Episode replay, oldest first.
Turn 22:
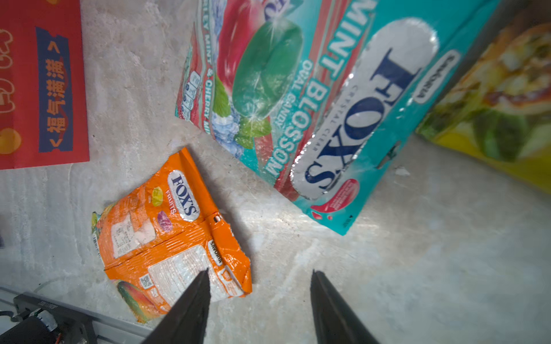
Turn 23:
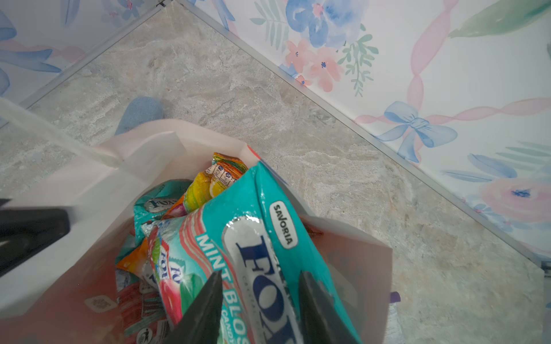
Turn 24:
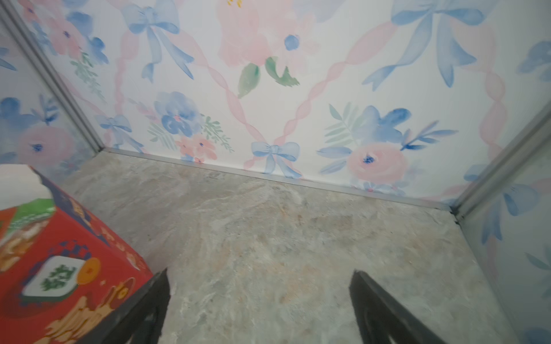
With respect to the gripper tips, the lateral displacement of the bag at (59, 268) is 203 mm to the left.
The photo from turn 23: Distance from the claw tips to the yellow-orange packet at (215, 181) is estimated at 76 mm.
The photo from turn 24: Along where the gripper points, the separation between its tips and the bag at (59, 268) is 75 mm.
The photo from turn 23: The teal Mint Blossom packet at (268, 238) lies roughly 20 mm from the fingertips.
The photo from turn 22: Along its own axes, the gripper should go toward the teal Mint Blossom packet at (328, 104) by 37 mm to the right and 72 mm up.
